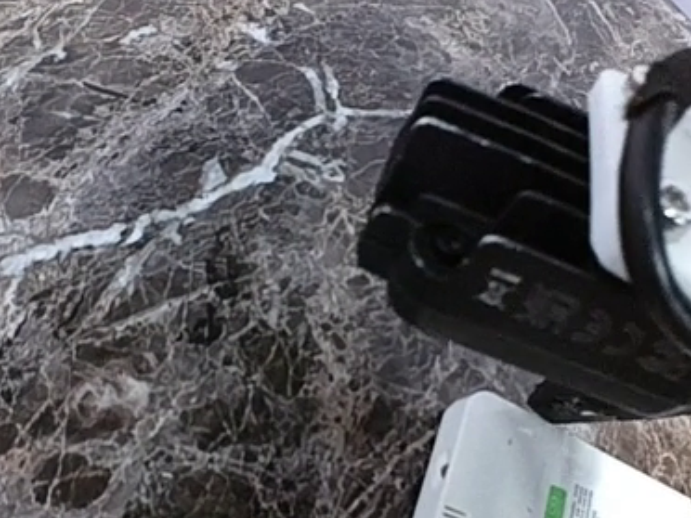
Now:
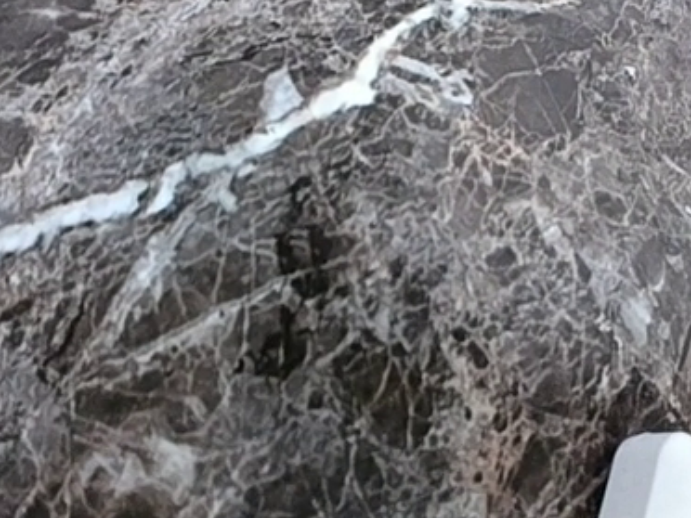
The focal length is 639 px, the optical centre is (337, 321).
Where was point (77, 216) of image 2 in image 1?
[82, 242]
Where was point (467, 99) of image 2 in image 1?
[340, 178]
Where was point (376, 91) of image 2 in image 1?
[276, 173]
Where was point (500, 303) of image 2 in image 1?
[356, 309]
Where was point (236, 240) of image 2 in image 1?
[181, 262]
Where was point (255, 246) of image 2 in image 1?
[192, 266]
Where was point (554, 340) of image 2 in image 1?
[396, 336]
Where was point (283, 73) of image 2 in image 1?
[215, 161]
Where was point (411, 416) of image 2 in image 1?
[290, 375]
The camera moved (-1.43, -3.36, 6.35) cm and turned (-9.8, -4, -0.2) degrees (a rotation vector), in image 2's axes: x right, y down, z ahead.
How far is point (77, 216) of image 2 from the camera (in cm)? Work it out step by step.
Match in image 1: (82, 242)
Lens distortion: too large to triangulate
Depth ≈ 10.7 cm
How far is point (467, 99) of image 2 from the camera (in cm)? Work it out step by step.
Match in image 1: (340, 178)
Lens distortion: too large to triangulate
Depth ≈ 14.1 cm
